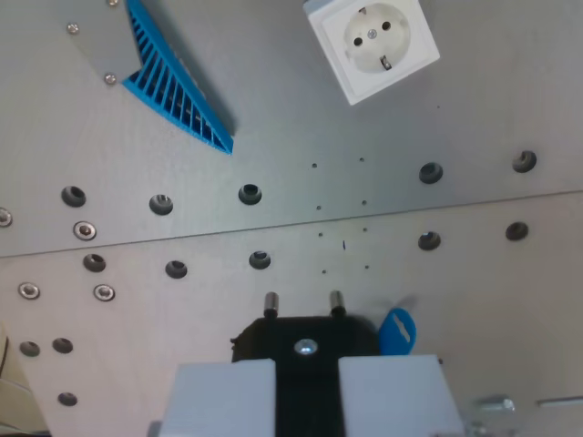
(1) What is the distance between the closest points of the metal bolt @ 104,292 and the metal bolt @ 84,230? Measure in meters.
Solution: 0.043 meters
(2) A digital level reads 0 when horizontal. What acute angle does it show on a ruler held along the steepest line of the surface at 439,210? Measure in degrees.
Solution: 0°
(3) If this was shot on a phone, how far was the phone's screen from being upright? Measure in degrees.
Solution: 63°
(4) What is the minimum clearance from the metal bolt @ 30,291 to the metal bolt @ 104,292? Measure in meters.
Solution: 0.045 meters
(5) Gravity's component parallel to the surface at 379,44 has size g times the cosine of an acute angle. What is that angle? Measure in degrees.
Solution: 82°
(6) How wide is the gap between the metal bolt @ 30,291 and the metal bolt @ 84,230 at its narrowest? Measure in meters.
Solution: 0.063 meters
